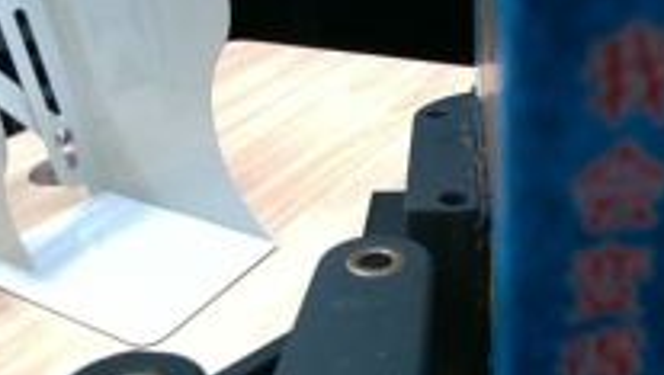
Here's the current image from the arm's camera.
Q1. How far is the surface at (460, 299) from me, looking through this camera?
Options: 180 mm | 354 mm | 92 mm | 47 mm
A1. 92 mm

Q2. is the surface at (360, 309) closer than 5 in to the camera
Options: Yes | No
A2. Yes

